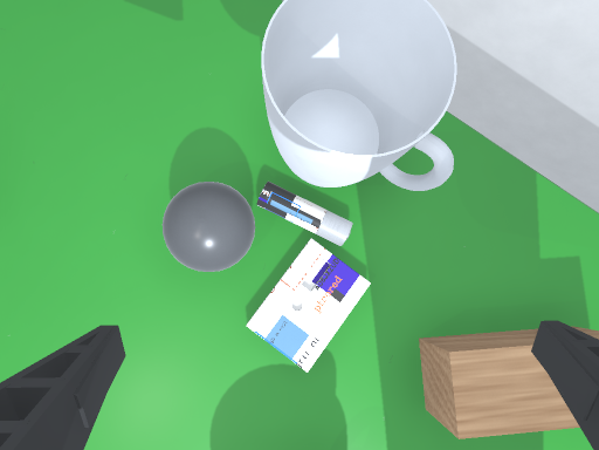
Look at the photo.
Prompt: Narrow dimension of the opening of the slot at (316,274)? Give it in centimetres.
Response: 0.8

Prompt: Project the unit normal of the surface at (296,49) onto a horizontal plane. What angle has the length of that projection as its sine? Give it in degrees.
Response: 86

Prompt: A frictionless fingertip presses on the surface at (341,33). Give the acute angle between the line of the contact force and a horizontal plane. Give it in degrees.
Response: 4

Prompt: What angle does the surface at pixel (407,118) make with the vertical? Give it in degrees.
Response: 5

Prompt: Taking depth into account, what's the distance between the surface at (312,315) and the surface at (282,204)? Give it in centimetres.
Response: 7.6

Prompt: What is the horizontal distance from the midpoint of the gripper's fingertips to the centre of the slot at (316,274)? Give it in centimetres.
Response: 2.1

